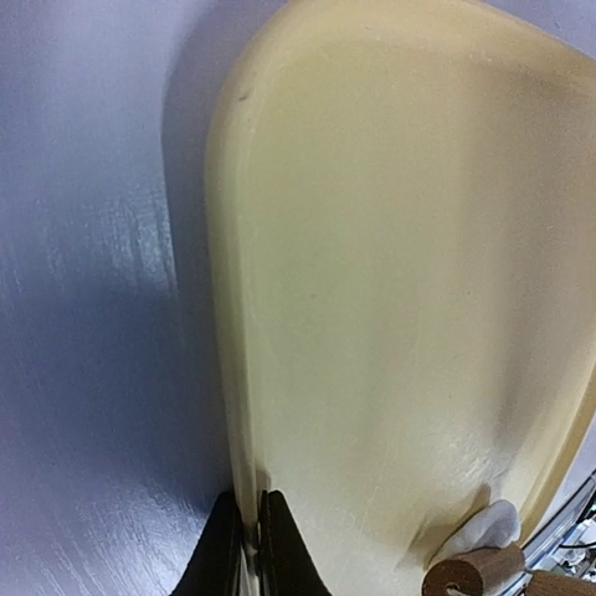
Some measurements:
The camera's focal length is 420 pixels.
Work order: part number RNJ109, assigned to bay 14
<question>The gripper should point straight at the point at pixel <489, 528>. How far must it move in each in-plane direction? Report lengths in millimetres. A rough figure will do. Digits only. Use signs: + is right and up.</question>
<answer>115, -90</answer>
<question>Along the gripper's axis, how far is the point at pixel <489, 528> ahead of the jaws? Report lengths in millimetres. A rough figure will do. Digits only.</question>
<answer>36</answer>
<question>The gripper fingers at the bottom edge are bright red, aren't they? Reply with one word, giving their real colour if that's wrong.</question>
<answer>Black</answer>
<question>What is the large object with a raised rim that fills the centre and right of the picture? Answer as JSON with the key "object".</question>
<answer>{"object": "tray"}</answer>
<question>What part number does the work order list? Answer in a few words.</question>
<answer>Part number RNJ109</answer>
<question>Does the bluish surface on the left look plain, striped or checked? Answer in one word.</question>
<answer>Plain</answer>
